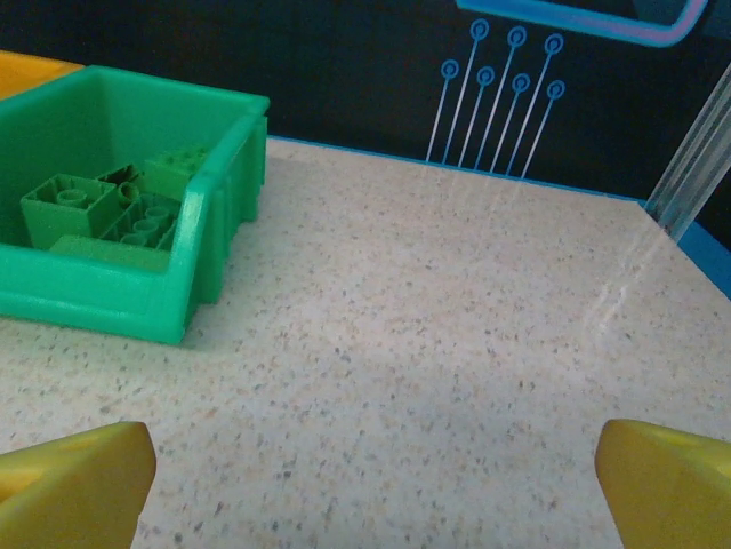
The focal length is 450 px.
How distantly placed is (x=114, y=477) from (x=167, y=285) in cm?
12.0

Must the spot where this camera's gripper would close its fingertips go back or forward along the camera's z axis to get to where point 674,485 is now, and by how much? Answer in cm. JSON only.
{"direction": "back", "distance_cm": 2.2}

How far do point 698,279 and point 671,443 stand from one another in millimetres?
362

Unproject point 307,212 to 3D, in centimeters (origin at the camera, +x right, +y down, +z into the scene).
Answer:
(-4.6, -5.2, 34.6)

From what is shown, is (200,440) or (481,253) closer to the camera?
(200,440)

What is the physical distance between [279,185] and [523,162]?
0.282 metres

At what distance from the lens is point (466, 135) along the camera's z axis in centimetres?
47.9

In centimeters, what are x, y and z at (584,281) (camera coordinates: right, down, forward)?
(16.2, 0.2, 33.1)

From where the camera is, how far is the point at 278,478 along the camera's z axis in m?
0.177

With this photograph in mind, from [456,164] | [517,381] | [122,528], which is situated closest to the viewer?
[122,528]

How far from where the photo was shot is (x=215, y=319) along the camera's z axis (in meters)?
0.240

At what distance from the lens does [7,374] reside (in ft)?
0.635

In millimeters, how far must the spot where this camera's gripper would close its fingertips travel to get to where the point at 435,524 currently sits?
103

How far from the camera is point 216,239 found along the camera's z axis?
218mm

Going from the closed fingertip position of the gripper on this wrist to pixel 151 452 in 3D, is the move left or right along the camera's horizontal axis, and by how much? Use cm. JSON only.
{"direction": "left", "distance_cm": 4.7}

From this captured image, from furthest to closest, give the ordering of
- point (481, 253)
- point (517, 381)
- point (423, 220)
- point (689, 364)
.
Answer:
point (423, 220)
point (481, 253)
point (689, 364)
point (517, 381)

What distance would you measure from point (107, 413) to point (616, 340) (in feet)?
0.935

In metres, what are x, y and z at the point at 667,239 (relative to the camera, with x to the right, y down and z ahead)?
(0.283, -0.037, 0.417)

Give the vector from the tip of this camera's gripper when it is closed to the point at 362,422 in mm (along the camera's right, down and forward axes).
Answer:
(-3, 31, 111)

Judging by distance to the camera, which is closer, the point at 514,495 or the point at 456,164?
the point at 514,495

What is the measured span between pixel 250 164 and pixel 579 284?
24.8 centimetres

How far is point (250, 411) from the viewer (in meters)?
0.199

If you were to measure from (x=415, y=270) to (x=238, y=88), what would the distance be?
292mm

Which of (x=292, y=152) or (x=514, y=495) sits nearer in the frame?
(x=514, y=495)

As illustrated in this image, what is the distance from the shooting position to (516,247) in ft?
1.167

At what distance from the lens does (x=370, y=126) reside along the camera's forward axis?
478mm

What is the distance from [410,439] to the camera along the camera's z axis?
0.201m
